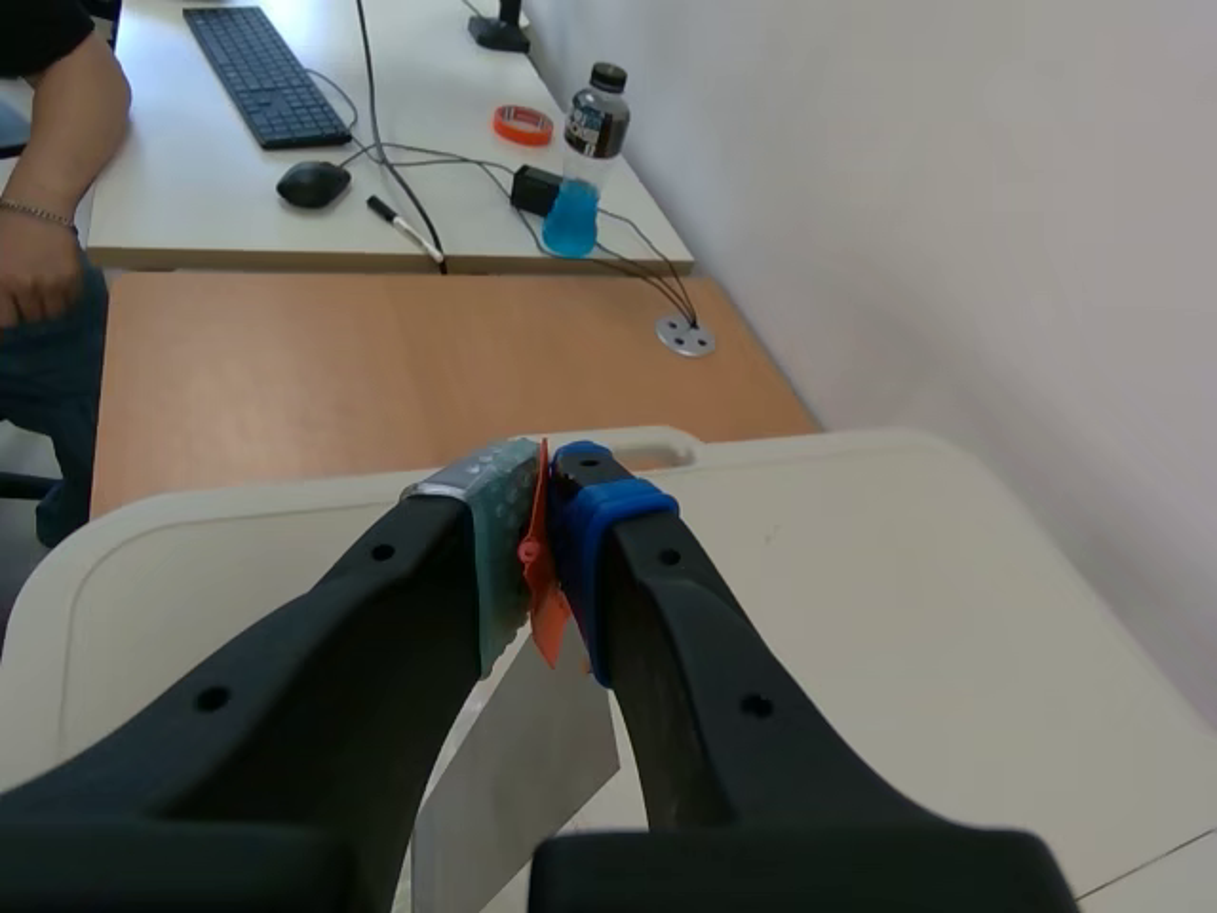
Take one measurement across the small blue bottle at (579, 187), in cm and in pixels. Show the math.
Physical size ≈ 22.8 cm
Endpoints: (561, 256), (613, 65)
Apparent size = sqrt((613 - 561)^2 + (256 - 65)^2) = 198 px
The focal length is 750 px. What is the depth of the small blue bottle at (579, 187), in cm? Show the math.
Depth = focal length * physical size / apparent size = 750 * 22.8 / 198 = 86.4 cm
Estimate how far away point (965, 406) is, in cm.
68.3
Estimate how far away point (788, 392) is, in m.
0.878
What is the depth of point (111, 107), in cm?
80.9
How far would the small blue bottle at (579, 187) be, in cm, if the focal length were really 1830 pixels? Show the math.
Depth = focal length * physical size / apparent size = 1830 * 22.8 / 198 = 210.7 cm
